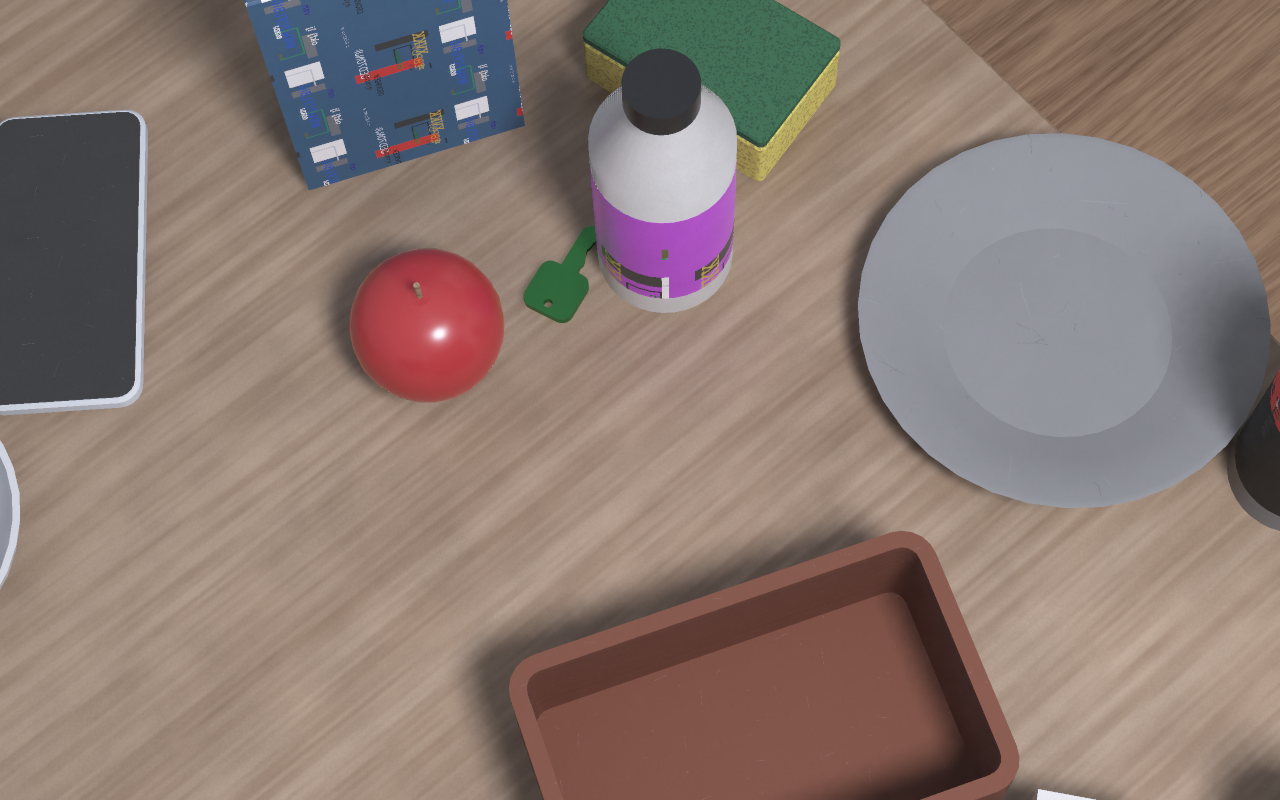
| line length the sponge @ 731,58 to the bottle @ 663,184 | 4.9 inches |
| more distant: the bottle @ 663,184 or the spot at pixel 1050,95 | The spot at pixel 1050,95 |
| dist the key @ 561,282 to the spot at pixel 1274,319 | 35.2 inches |
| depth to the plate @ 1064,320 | 37.8 inches |
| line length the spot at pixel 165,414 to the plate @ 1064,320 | 15.1 inches |
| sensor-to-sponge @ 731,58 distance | 38.3 inches |
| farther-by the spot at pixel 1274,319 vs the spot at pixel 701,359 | 29.3 inches |
